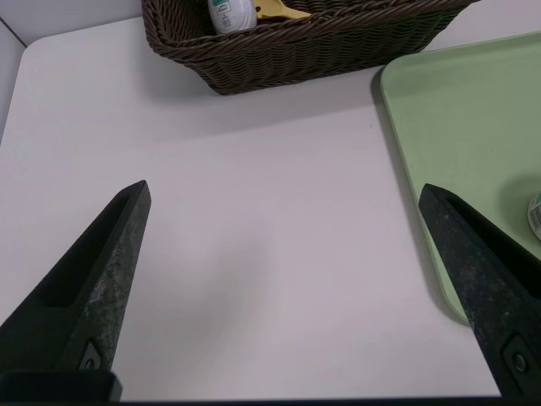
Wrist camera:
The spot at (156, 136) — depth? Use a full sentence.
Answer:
The image puts the spot at (156, 136) at a depth of 390 millimetres.
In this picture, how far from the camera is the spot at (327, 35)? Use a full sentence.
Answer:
The spot at (327, 35) sits 308 millimetres from the camera.
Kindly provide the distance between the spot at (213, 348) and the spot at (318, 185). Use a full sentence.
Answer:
The distance from the spot at (213, 348) to the spot at (318, 185) is 169 millimetres.
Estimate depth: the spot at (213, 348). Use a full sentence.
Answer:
Looking through the camera, the spot at (213, 348) is about 290 millimetres away.
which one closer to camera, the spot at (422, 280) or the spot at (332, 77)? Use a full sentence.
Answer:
Between the spot at (422, 280) and the spot at (332, 77), the lens is nearest to the spot at (422, 280).
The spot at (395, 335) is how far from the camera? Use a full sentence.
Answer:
The camera sees the spot at (395, 335) at a depth of 279 millimetres.
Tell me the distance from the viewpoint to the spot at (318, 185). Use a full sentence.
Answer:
The spot at (318, 185) has a depth from the camera of 340 millimetres.
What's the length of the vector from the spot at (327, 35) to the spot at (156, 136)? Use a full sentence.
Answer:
The distance from the spot at (327, 35) to the spot at (156, 136) is 203 millimetres.
